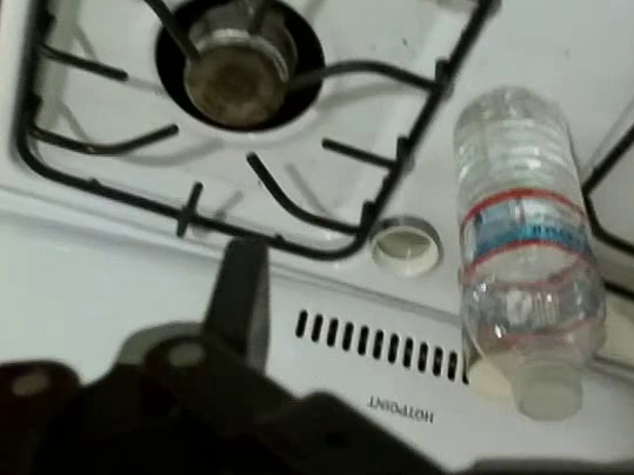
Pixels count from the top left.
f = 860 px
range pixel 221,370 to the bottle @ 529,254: 0.281 meters
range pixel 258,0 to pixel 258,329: 0.379 meters
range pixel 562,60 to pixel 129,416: 0.407 meters
